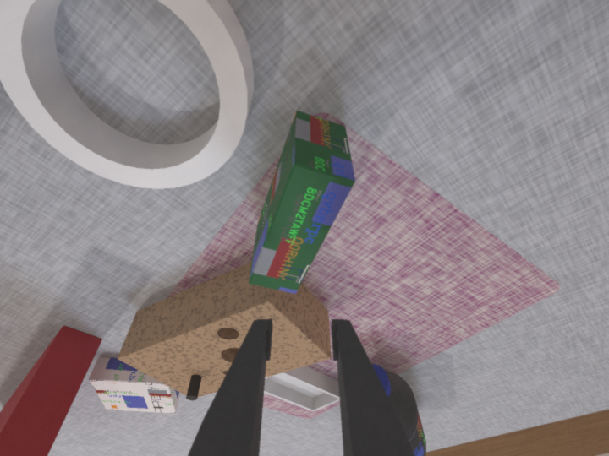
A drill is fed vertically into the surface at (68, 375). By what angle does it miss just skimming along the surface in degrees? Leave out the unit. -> 0
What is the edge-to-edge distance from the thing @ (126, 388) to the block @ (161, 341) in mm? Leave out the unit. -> 32
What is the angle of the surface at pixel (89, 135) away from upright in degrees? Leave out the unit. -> 0
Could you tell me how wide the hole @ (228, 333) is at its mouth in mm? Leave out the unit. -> 14
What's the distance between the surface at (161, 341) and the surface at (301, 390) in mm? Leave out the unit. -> 188
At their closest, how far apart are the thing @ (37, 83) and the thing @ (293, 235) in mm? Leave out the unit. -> 22
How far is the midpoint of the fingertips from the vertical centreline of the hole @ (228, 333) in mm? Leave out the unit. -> 91
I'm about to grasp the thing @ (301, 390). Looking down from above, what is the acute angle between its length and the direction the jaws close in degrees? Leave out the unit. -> 43
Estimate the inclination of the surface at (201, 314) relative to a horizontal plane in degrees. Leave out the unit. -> 90
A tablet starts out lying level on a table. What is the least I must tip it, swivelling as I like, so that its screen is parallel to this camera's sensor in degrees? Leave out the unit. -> 42
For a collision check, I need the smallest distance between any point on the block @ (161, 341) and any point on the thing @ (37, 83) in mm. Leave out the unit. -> 80
